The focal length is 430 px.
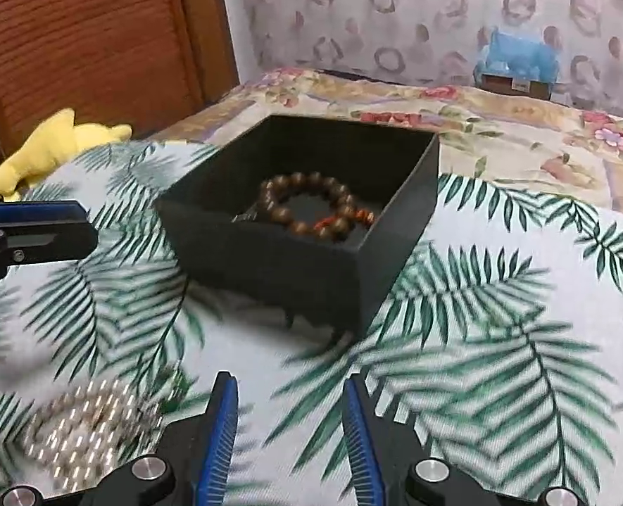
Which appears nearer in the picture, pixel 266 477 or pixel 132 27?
pixel 266 477

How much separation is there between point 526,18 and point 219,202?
1926 millimetres

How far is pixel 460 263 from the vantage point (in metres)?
0.248

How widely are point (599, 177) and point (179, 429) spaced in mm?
1060

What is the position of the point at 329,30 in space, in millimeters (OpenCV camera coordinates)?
(104, -1137, 2010)

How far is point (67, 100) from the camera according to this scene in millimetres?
948

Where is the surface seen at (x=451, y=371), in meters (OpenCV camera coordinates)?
(0.066, 0.055, 0.192)

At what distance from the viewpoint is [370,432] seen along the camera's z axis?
0.092 m

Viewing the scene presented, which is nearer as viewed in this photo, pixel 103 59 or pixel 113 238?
pixel 113 238

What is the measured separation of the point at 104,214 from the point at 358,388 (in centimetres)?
31.3

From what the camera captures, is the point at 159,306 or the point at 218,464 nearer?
the point at 218,464

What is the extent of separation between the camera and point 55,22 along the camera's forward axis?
0.841m

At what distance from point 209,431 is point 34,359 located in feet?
0.667

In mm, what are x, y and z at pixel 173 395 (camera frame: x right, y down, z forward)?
(-68, 70, 198)

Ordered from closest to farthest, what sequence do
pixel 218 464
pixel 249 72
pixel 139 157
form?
1. pixel 218 464
2. pixel 139 157
3. pixel 249 72

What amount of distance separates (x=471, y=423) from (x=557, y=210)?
18.6 centimetres

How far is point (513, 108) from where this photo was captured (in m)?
1.151

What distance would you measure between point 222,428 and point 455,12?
2.086m

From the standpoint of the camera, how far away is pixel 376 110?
1.222 metres

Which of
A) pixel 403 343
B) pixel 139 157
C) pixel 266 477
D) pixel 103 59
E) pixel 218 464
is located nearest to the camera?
pixel 218 464

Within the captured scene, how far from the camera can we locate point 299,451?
17.0 cm

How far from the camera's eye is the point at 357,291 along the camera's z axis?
0.630ft

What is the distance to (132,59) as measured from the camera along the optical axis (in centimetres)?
110.9
